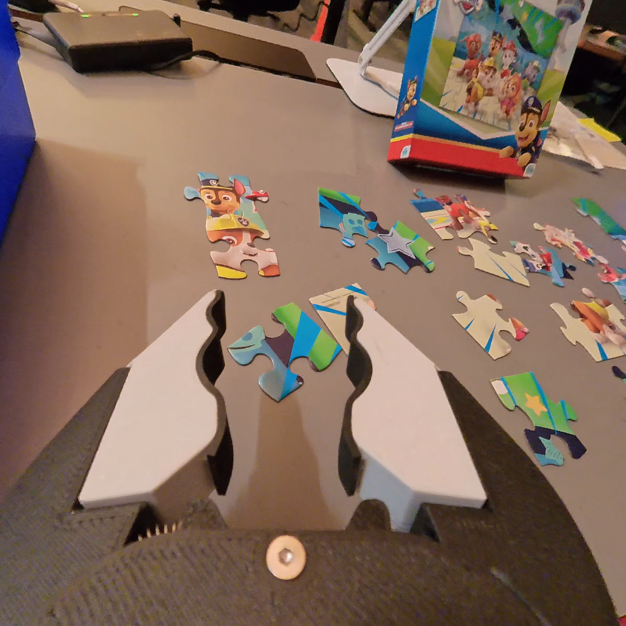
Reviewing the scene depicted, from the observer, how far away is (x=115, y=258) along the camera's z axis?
20.3cm

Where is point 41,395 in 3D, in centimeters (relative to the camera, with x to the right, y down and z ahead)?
(-12.8, 4.0, 14.5)

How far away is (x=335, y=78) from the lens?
1.680ft

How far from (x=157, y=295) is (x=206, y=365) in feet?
0.405

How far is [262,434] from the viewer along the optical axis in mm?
166

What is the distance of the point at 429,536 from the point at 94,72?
0.453m

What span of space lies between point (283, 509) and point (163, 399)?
0.333ft

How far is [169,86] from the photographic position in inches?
13.95

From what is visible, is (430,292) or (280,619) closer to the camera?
(280,619)

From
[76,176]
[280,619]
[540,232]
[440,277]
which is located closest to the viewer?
[280,619]

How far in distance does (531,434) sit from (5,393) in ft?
0.966

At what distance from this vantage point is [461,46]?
348 mm

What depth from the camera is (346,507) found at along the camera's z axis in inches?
6.22

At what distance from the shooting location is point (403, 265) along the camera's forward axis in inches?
11.37

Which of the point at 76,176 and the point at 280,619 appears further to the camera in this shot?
the point at 76,176

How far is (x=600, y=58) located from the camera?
7.234 ft

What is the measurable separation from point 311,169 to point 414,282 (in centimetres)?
15.5

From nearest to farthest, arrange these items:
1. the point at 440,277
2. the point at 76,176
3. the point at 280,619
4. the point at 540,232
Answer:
the point at 280,619 < the point at 76,176 < the point at 440,277 < the point at 540,232

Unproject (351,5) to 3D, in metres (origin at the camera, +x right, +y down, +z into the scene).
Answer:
(0.415, -3.596, 4.189)

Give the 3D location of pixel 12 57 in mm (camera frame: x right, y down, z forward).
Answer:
(-186, -156, 201)

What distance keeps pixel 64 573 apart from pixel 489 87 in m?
0.476

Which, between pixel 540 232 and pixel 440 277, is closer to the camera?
pixel 440 277

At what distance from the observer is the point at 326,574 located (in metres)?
0.046
